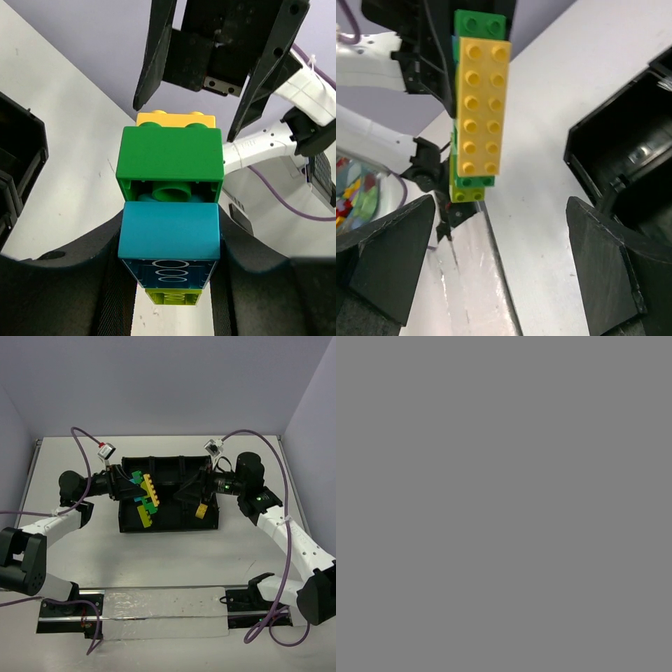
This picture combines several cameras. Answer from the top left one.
- Does the green brick seen at <170, 162> appear closer to the camera than the point at <261, 91> in this picture? Reply YES or NO.
- YES
- Compared with the teal brick seen at <168, 231>, is the point at <278, 108> closer to the camera? Reply YES or NO.
- NO
- What's farther from the viewpoint: the point at <78, 168> or the point at <73, 231>?
- Looks like the point at <78, 168>.
